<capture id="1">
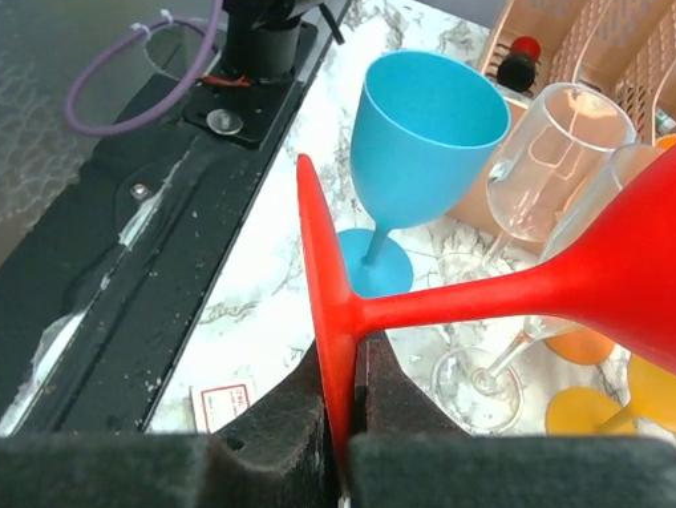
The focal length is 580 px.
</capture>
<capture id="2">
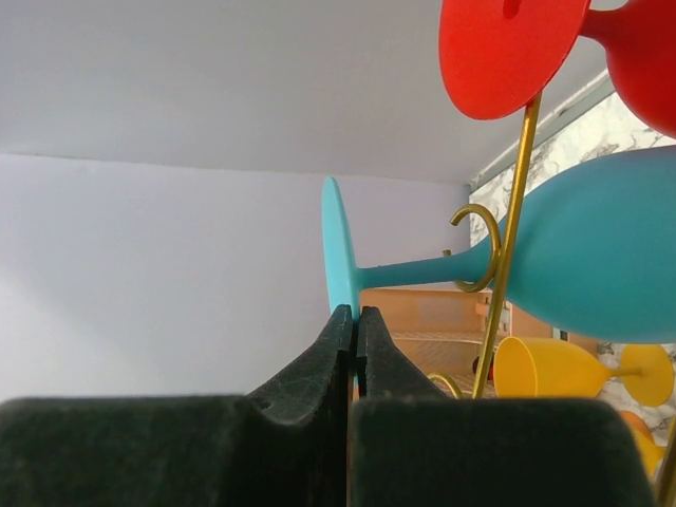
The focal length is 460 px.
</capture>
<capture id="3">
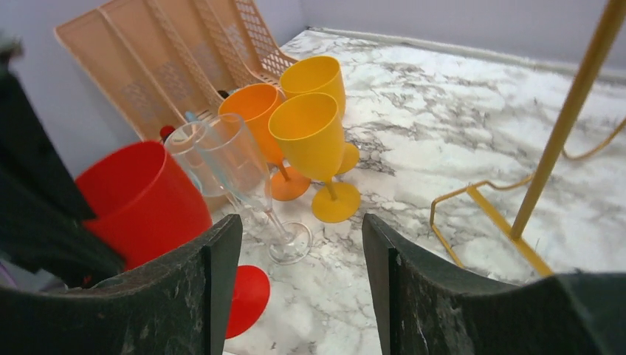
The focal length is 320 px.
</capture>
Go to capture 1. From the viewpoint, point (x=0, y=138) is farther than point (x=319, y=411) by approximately 356mm.
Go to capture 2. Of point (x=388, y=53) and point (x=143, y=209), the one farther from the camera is point (x=143, y=209).
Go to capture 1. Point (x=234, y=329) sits 392mm from the camera.
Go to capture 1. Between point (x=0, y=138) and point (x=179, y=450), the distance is 484mm.
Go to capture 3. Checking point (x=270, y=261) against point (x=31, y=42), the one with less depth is point (x=270, y=261).
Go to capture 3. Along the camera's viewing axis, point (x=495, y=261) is 363mm out.
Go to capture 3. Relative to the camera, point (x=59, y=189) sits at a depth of 169mm.
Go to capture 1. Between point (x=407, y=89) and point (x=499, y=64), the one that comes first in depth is point (x=407, y=89).
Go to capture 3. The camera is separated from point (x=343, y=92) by 433mm.
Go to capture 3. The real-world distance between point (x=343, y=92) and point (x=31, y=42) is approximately 597mm.
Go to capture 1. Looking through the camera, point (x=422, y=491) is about 31mm away.
